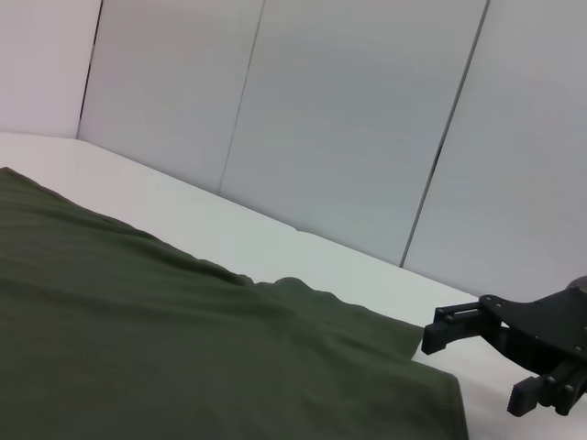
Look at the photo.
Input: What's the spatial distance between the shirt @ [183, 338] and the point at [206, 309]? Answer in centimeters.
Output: The distance from the shirt @ [183, 338] to the point at [206, 309] is 7.0 cm.
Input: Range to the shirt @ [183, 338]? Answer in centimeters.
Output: The shirt @ [183, 338] sits 44.0 cm from the camera.
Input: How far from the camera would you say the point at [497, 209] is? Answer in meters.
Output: The distance from the camera to the point at [497, 209] is 0.793 m.
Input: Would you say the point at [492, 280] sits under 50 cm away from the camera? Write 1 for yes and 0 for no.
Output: 0
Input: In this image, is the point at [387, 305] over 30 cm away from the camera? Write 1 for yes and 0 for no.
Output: 1
